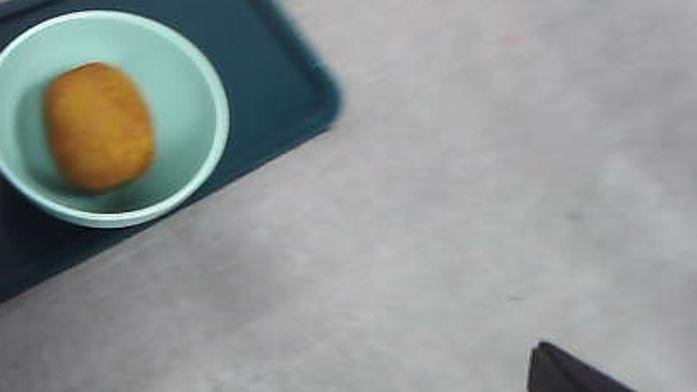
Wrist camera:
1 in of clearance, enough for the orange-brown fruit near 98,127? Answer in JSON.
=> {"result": false}
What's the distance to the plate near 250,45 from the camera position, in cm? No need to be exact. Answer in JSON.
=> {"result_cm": 50}
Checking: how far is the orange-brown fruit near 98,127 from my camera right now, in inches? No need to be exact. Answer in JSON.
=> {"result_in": 16}
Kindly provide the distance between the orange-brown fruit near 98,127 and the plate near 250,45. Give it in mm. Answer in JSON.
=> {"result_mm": 138}
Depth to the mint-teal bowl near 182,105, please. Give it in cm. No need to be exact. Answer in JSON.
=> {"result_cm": 43}
